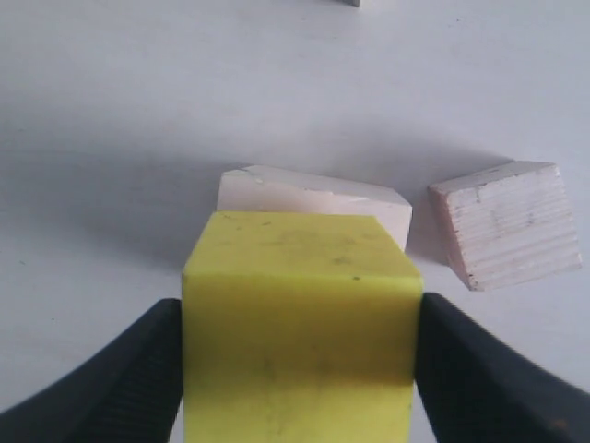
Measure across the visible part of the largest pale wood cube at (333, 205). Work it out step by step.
Physical span ≈ 7.9 cm
Opposite edges: (221, 181), (409, 221)
Span in the image = √((409 − 221)² + (221 − 181)²) = 192 px
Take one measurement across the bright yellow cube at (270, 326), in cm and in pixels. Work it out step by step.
Physical span ≈ 5.5 cm
Opposite edges: (182, 326), (417, 326)
Span in the image = 417 − 182 = 235 px
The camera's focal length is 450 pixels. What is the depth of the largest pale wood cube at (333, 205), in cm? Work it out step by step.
Distance = focal length × physical span / span in the image = 450 × 7.9 / 192 = 18.5 cm
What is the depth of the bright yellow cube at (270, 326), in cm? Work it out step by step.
Distance = focal length × physical span / span in the image = 450 × 5.5 / 235 = 10.5 cm
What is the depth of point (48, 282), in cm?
29.6
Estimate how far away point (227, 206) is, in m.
0.190
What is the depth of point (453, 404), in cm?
9.1
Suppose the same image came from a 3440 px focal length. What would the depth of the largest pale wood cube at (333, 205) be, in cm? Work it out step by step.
Distance = focal length × physical span / span in the image = 3440 × 7.9 / 192 = 141.5 cm
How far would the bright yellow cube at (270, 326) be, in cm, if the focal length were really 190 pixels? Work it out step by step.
Distance = focal length × physical span / span in the image = 190 × 5.5 / 235 = 4.4 cm
